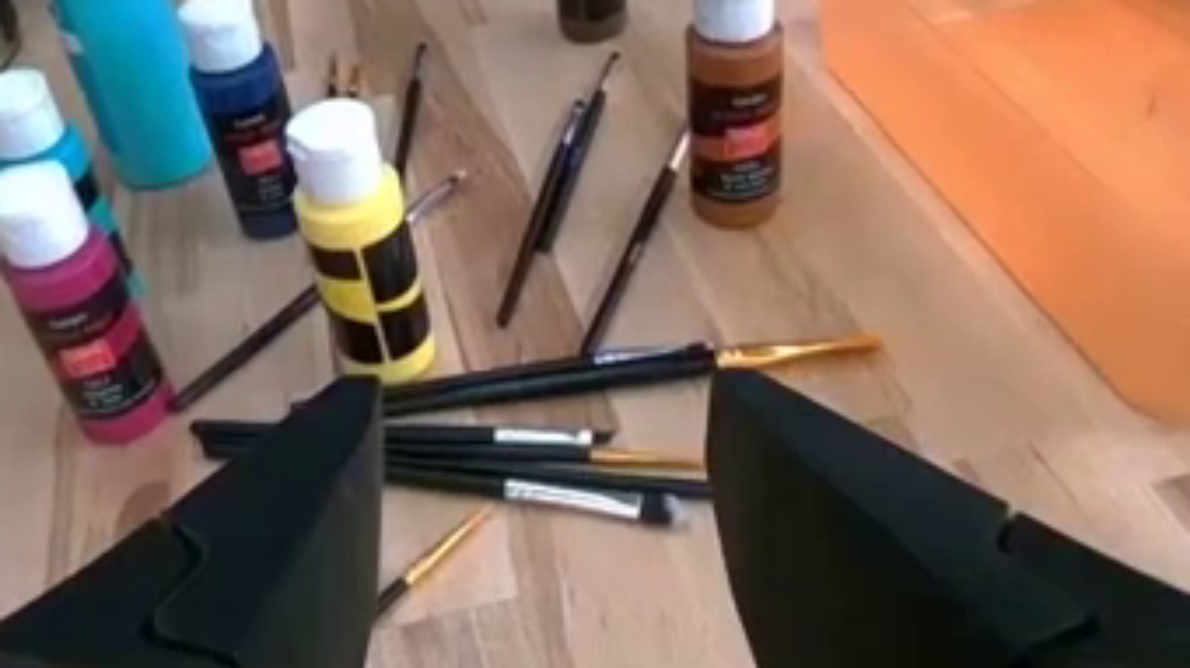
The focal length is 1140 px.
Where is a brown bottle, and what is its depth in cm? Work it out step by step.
Location: (733, 40)
Edges: (691, 89), (782, 89)
Span in the image = 782 - 691 = 91 px
Actual span ≈ 3.1 cm
Depth = focal length × actual span / span in the image = 1140 × 3.1 / 91 = 38.8 cm
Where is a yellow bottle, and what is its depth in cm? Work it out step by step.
Location: (344, 180)
Edges: (314, 253), (412, 228)
Span in the image = √((412 - 314)² + (253 - 228)²) = 101 px
Actual span ≈ 3.2 cm
Depth = focal length × actual span / span in the image = 1140 × 3.2 / 101 = 36.1 cm
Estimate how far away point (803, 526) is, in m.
0.083
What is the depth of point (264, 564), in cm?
6.7
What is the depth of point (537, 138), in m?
0.492
